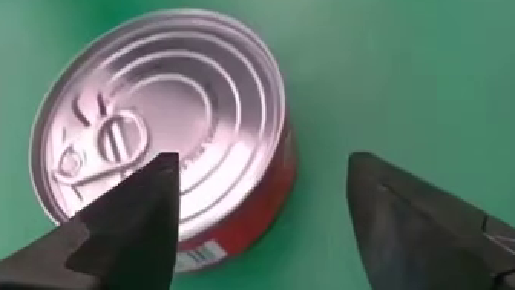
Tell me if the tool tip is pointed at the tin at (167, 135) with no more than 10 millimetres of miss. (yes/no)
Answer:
no
